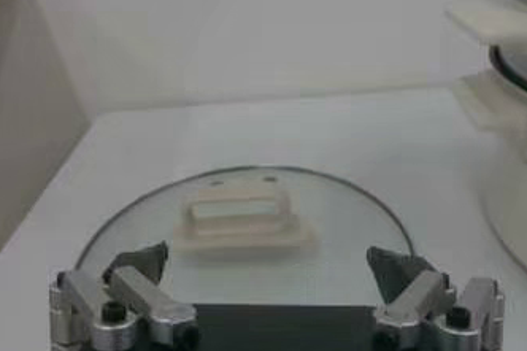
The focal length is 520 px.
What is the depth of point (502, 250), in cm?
41.9
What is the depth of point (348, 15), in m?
0.673
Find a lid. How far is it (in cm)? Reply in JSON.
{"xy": [269, 232], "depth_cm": 41.3}
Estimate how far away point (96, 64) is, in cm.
72.8
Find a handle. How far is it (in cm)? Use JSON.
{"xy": [508, 24], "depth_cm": 31.5}
